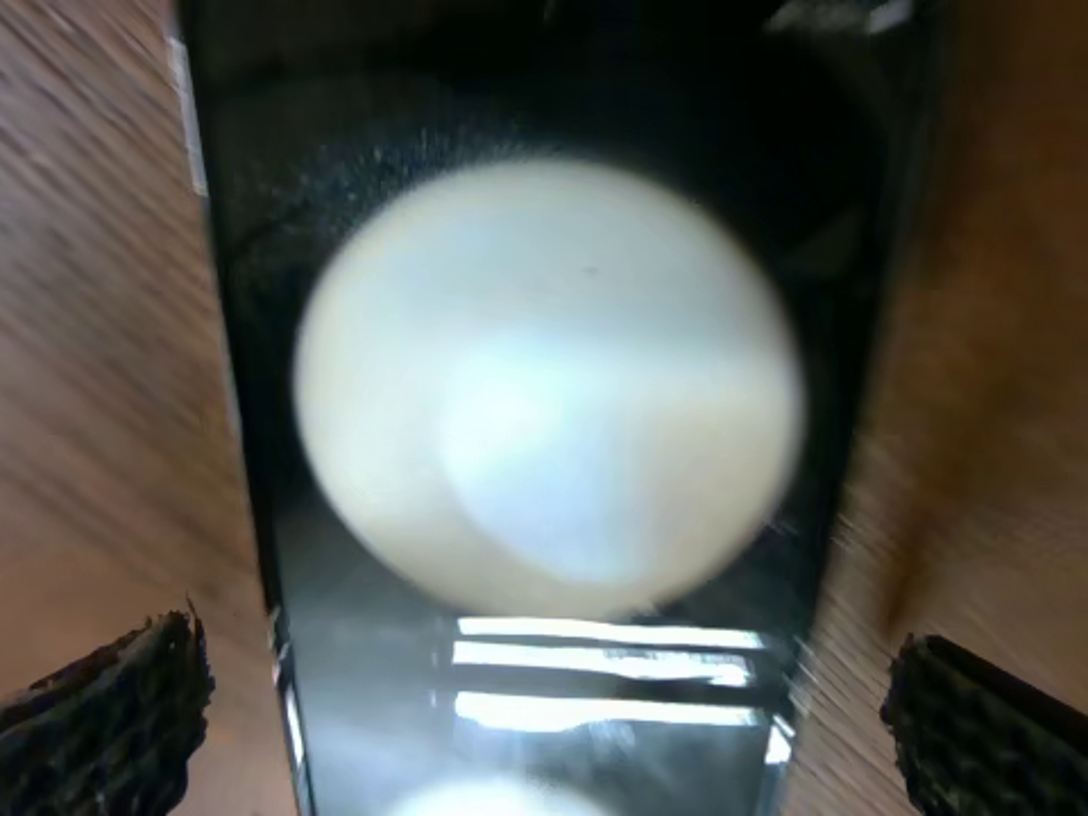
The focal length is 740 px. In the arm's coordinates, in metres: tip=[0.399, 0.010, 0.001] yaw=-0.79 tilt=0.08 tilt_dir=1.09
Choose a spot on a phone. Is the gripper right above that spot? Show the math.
Phone: pixel (760, 100)
Going straight down, the gripper lands at: (557, 649)
Gap right in the image ≈ 0.019 m
Gap up in the image ≈ 0.068 m
Image right, in the arm's axes = (cos(yaw), sin(yaw)) = (cos(-0.79), sin(-0.79)) = (0.704, -0.710)
Image up, in the arm's axes = (-sin(yaw), cos(yaw)) = (0.710, 0.704)
Move = gap right × image right + gap up × image up = 0.019 × (0.704, -0.710) + 0.068 × (0.710, 0.704) = (0.062, 0.034) m
Goal = tip + move = (0.399, 0.010) + (0.062, 0.034) = (0.461, 0.044) m
Distance to move = √(0.062² + 0.034²) = 0.071 m
Lined up (within 0.02 m)? 0.071 ≥ 0.02, so no
